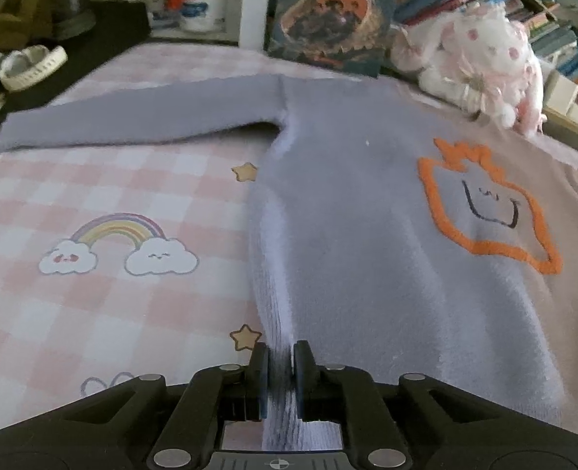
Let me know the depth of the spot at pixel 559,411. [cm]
About 15.0 centimeters.
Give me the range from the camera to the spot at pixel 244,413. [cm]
About 9.1 centimeters.
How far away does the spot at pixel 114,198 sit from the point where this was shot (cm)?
About 24.1 centimeters.
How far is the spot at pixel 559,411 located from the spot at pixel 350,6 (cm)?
About 50.6 centimeters.
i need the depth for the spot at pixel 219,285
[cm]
About 20.2 centimeters.
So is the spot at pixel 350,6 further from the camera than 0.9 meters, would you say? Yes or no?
No.
